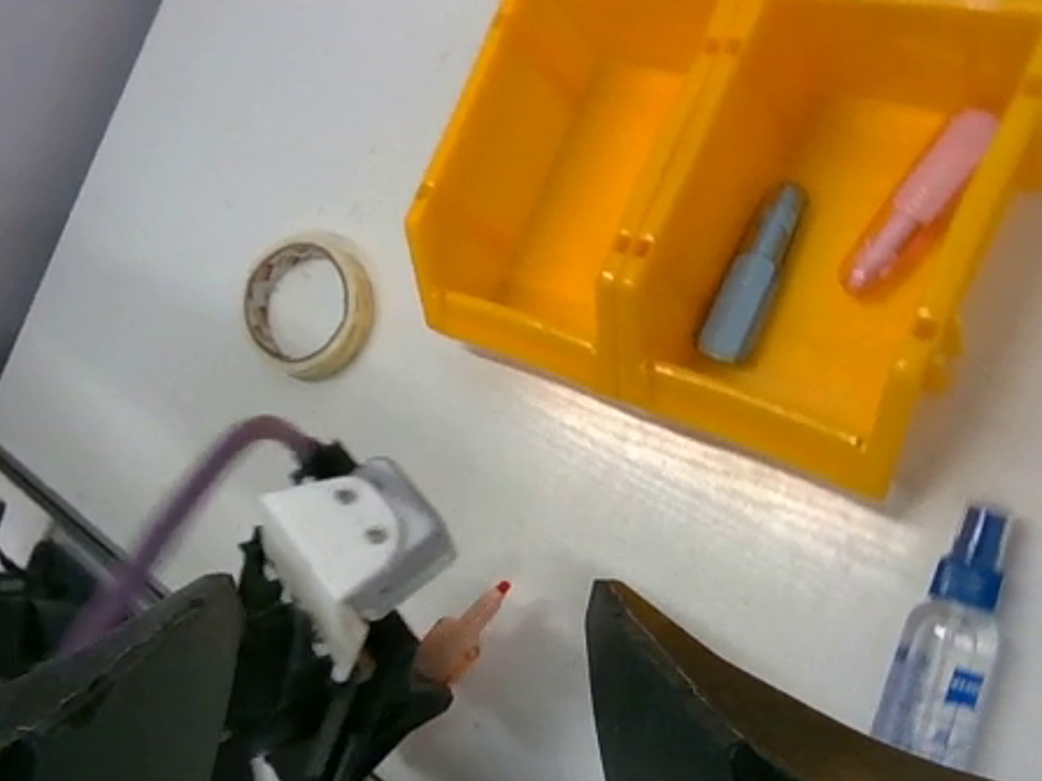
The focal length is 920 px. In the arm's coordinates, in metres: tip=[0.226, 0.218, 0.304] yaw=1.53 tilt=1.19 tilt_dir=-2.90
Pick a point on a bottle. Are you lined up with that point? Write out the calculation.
Bottle: at (938, 686)
Going straight down, the gripper lands at: (822, 656)
Gap right in the image ≈ 0.046 m
Gap up in the image ≈ -0.013 m
Image right, in the arm's axes = (cos(yaw), sin(yaw)) = (cos(1.53), sin(1.53)) = (0.041, 0.999)
Image up, in the arm's axes = (-sin(yaw), cos(yaw)) = (-0.999, 0.041)
Move = gap right * image right + gap up * image up = 0.046 * (0.041, 0.999) + (-0.013) * (-0.999, 0.041) = (0.015, 0.045) m
Goal = tip + move = (0.226, 0.218) + (0.015, 0.045) = (0.241, 0.263) m
Distance to move = sqrt(0.015^2 + 0.045^2) = 0.047 m
Lined up (within 0.02 m)? 0.047 >= 0.02, so no
